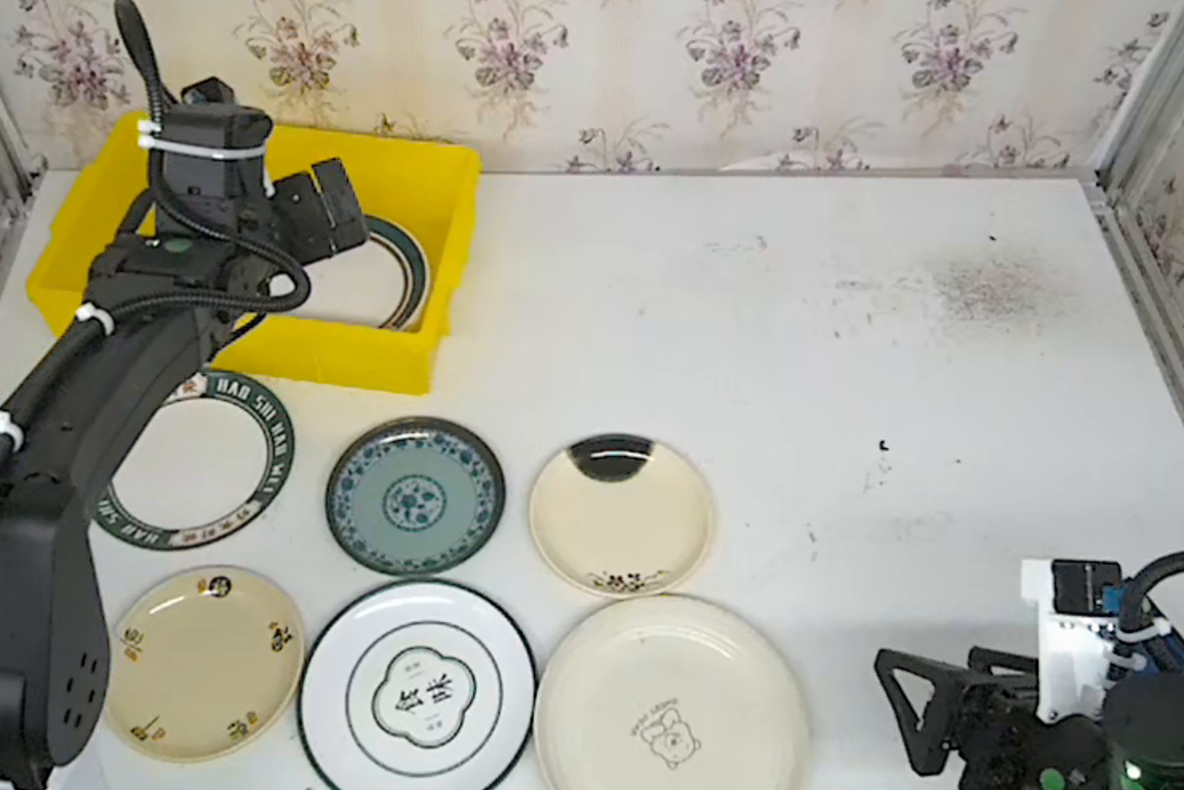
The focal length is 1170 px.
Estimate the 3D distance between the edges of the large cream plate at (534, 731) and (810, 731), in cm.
20.2
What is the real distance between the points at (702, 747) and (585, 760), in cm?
8.6
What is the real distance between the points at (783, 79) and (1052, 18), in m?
0.266
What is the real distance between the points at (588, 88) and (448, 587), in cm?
55.1
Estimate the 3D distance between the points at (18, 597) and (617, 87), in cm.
87.0
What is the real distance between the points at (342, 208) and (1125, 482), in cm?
71.5
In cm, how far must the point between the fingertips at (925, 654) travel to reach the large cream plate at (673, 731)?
20.3
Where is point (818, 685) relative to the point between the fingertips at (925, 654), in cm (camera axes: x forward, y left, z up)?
12.6, 3.9, -6.2
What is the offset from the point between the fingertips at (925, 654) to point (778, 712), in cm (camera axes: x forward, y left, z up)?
10.5, 7.4, -7.5
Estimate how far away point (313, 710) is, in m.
0.856
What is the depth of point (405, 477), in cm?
100.4
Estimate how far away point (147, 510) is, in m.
0.964
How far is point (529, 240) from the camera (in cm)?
118.6
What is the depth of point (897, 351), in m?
1.105
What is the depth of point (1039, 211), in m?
1.239
